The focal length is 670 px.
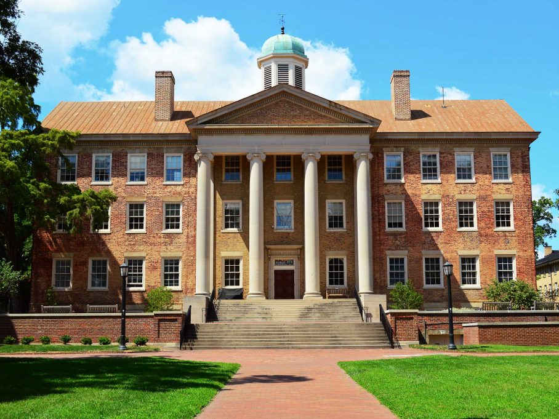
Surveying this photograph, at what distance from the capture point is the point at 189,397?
1215 cm

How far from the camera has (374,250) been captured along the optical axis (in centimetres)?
4066

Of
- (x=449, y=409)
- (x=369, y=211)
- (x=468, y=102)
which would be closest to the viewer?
(x=449, y=409)

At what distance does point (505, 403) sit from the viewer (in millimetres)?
11158

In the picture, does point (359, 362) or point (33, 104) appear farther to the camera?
point (33, 104)

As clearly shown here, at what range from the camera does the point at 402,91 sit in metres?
44.4

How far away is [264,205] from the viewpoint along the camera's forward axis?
4136cm

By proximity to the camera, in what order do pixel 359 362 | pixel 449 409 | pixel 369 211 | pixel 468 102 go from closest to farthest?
pixel 449 409
pixel 359 362
pixel 369 211
pixel 468 102

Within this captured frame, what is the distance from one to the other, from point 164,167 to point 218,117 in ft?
16.6

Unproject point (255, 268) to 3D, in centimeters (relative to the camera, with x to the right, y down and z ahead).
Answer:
(-132, 329, 3734)

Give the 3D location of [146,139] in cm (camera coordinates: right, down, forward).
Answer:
(-823, -434, 4149)

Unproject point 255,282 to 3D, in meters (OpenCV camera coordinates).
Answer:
(-1.35, 4.05, 37.31)

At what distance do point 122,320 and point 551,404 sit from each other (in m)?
20.1

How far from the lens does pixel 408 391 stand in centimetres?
1291

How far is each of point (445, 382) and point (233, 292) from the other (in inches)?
1017

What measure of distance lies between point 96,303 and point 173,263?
198 inches

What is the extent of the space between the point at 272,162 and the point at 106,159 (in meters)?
10.4

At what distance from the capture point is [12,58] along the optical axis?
64.7 ft

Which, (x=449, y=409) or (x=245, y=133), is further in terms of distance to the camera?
(x=245, y=133)

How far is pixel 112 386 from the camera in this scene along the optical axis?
43.6 feet

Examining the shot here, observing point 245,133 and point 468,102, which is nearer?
point 245,133

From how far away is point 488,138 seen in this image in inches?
1633

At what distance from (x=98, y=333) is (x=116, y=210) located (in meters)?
13.1
